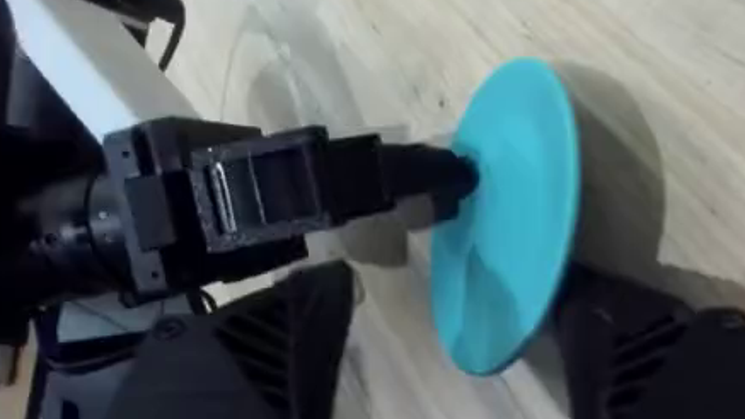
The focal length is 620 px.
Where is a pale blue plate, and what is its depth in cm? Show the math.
Position in the image: (500, 249)
Opposite edges: (474, 374), (540, 62)
Apparent size = √((540 - 474)² + (374 - 62)²) = 319 px
Real size ≈ 11.1 cm
Distance = focal length · real size / apparent size = 620 · 11.1 / 319 = 21.6 cm
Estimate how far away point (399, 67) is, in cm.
30.5
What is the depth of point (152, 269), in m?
0.230
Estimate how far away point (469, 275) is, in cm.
24.6
